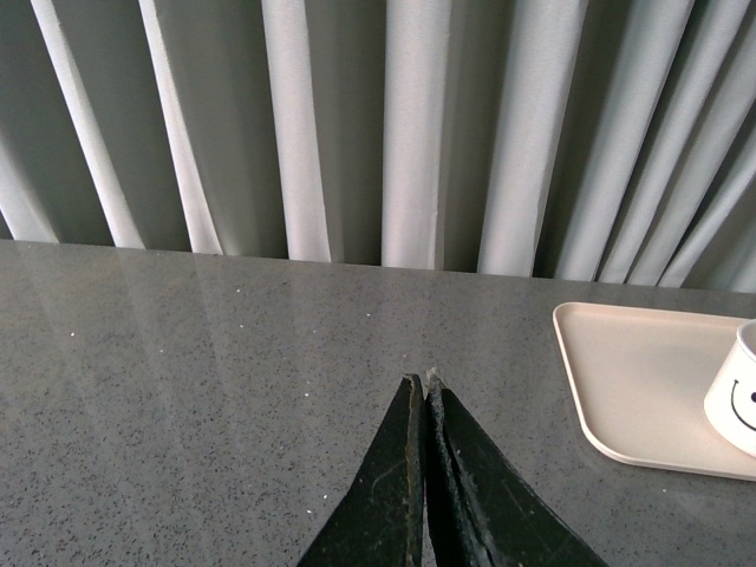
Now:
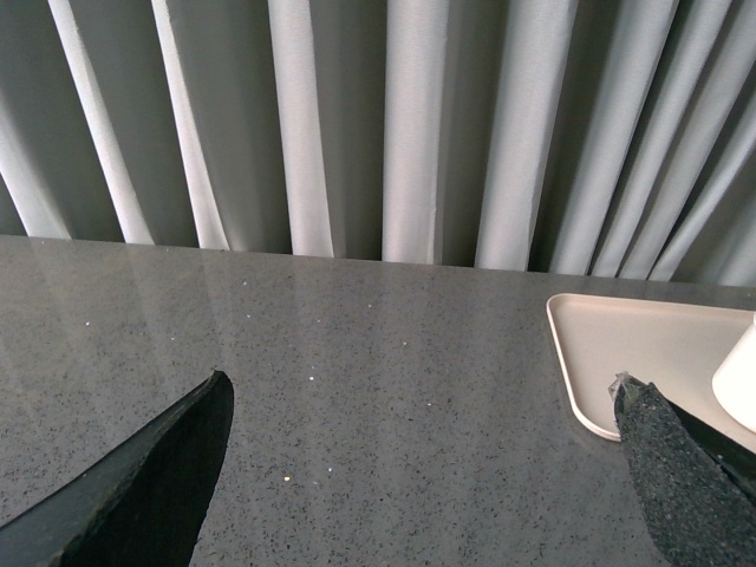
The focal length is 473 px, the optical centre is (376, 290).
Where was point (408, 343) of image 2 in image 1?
[408, 355]
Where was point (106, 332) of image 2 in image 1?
[92, 344]
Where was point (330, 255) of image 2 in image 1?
[327, 260]
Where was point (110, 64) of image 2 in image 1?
[95, 61]
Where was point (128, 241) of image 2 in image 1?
[118, 245]
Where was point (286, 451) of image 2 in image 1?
[279, 476]
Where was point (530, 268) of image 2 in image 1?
[536, 274]
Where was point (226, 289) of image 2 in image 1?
[218, 297]
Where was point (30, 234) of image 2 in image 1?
[16, 238]
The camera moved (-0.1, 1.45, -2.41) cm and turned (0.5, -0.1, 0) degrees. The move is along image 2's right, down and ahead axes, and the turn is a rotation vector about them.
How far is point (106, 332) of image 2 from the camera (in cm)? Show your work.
Same point in image 1: (92, 344)
Lens distortion: small
Corrected for the turn = (92, 344) rotated by (-0.5, 0.1, 0) degrees = (93, 348)
Disparity in y = 348 - 332 = 16 px
Pixels from centre = 348 - 290 = 58 px
Depth = (focal length * move down - pixels from centre * move ahead) / disparity = (473 * 1.45 - 58 * (-2.41)) / 16 = (685.85 - (-139.78)) / 16 = 825.63 / 16 = 51.6 cm
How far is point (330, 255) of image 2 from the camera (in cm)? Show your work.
Same point in image 1: (327, 260)
Lens distortion: small
Corrected for the turn = (327, 260) rotated by (-0.5, 0.1, 0) degrees = (328, 264)
Disparity in y = 264 - 255 = 9 px, too small to triangulate
Depth by eye: about 67.1 cm
